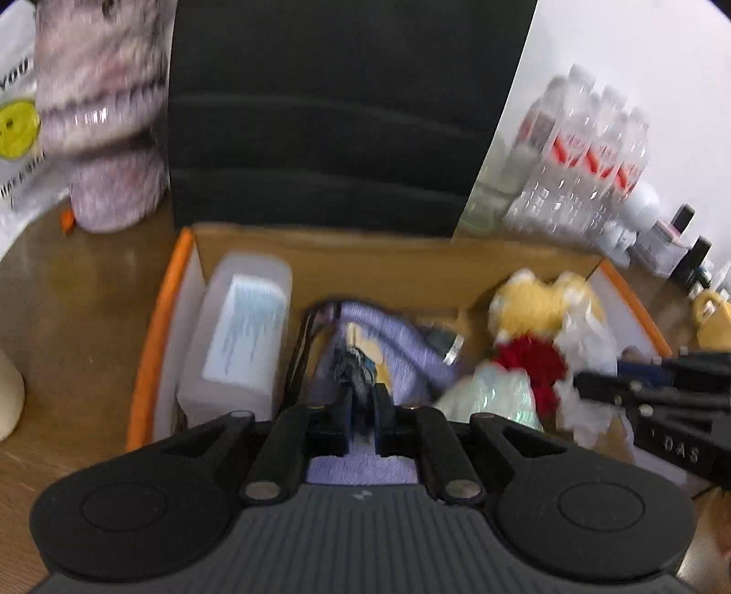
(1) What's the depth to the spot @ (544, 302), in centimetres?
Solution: 21.6 centimetres
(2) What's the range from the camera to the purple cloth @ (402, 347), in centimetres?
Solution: 21.7 centimetres
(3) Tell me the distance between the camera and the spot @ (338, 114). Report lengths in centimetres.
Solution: 22.0 centimetres
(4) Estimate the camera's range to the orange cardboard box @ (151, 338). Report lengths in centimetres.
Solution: 11.8 centimetres
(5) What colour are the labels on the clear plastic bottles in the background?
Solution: The labels are red and white.
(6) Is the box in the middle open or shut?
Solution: open
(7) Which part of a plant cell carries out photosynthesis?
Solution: the chloroplast
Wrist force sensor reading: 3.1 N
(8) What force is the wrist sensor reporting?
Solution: The wrist sensor is reporting 3.1 N.
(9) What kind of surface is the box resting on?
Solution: a brown tabletop
